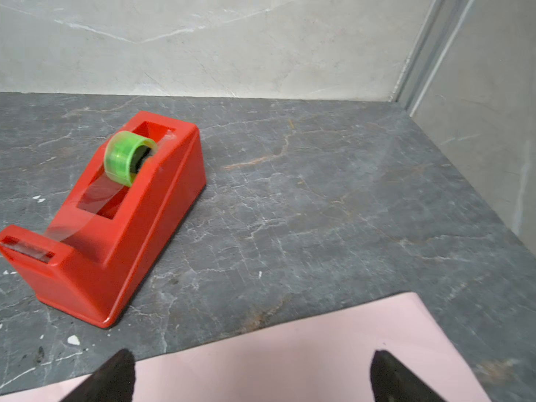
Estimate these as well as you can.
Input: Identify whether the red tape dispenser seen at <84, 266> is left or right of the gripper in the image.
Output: left
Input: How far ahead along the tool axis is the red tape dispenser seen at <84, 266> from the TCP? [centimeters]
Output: about 5.1 cm
